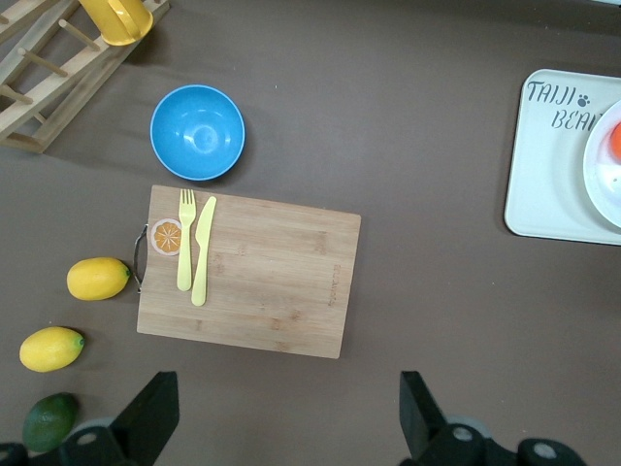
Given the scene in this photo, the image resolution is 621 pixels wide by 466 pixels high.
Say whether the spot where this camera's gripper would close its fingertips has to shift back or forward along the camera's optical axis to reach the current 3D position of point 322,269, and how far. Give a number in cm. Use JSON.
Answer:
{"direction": "forward", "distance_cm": 43.3}

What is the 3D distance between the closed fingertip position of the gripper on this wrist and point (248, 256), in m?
0.438

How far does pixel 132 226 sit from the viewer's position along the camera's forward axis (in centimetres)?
59.6

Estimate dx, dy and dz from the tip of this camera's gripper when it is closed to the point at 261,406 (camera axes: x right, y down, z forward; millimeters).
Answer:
(-78, 223, 467)

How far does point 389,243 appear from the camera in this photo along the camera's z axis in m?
0.613

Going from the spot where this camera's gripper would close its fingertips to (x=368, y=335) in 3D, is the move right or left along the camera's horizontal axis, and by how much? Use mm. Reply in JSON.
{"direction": "right", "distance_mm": 101}

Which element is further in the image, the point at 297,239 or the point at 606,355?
the point at 606,355

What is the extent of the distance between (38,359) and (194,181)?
0.353 meters

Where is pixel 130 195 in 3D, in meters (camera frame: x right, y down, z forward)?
(-0.290, -0.066, 0.592)

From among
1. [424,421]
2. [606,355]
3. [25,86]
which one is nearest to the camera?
[424,421]

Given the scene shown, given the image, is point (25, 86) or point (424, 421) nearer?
point (424, 421)

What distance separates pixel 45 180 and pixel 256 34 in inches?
15.81

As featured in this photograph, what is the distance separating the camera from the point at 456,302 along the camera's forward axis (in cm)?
62.6

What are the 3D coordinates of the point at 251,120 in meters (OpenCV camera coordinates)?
(-0.097, -0.182, 0.587)

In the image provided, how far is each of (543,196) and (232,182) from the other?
19.97 inches

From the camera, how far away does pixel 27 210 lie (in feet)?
1.931

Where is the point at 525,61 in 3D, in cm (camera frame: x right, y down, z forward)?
(33.7, -27.9, 59.3)

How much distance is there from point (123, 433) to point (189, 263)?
1.616ft

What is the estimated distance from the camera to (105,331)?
611 mm

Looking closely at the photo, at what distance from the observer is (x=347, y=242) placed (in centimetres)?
59.5

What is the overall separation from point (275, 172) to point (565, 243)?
49.5cm

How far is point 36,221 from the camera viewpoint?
0.591 meters

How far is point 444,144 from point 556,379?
448mm

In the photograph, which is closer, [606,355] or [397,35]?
[397,35]

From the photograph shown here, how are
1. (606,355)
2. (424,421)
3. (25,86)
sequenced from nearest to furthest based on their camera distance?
(424,421)
(25,86)
(606,355)

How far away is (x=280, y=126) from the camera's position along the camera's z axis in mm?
590

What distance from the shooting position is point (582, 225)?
61.8 centimetres
